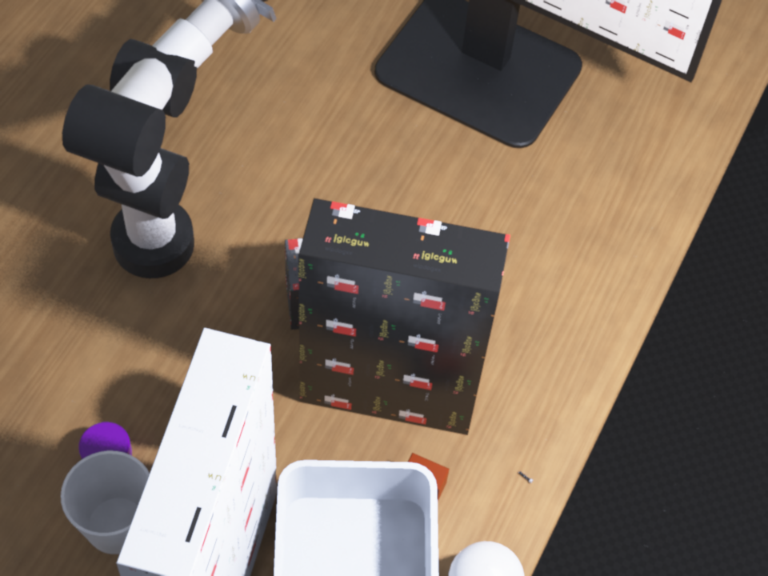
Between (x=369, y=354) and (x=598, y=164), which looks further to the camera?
(x=598, y=164)

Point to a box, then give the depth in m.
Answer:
(396,314), 1.334 m

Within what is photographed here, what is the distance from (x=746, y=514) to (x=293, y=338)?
3.965 feet

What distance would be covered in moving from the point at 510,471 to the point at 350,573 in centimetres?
20.2

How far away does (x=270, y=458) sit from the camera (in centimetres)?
136.8

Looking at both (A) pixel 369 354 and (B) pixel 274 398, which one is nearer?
(A) pixel 369 354

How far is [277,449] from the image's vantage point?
4.931ft

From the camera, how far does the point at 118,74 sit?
1609mm

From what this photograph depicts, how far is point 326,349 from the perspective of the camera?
1419 millimetres

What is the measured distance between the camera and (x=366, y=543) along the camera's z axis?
57.12 inches

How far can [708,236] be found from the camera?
9.100 feet

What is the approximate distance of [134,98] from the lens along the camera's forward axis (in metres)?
1.42

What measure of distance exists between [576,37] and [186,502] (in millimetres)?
924

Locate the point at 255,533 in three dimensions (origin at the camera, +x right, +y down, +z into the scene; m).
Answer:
(-0.124, 0.237, 1.395)

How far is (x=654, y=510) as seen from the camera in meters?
2.48

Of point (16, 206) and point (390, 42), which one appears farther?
point (390, 42)

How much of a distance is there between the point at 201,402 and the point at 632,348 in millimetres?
588

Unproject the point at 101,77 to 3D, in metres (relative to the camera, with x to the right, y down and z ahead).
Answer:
(-0.342, -0.255, 1.744)
